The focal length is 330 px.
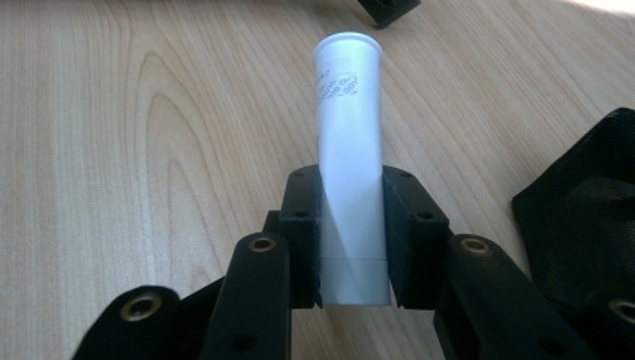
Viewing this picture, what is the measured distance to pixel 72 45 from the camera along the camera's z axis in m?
0.166

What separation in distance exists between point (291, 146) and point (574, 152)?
0.105 m

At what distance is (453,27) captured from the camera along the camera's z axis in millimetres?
195

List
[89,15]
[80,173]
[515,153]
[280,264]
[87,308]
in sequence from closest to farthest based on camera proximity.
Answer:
[280,264], [87,308], [80,173], [515,153], [89,15]

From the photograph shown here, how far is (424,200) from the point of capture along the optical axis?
8.1 cm

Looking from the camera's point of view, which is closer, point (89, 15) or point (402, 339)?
point (402, 339)

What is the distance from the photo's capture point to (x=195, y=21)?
7.13 inches

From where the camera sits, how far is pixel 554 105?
172 mm

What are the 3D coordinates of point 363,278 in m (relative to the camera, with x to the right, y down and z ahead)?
(0.012, 0.026, 0.086)

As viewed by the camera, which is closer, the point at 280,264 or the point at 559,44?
the point at 280,264

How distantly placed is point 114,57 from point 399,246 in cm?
16.9

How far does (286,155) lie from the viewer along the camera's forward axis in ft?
0.480

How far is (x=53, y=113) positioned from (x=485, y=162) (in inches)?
7.91

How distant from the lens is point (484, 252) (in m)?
0.069

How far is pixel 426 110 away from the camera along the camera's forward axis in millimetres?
164

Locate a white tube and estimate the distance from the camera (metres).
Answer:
(348, 159), 0.100 metres

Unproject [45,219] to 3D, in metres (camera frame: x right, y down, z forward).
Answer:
(-0.105, 0.016, 0.126)

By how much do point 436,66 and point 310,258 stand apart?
0.479 feet
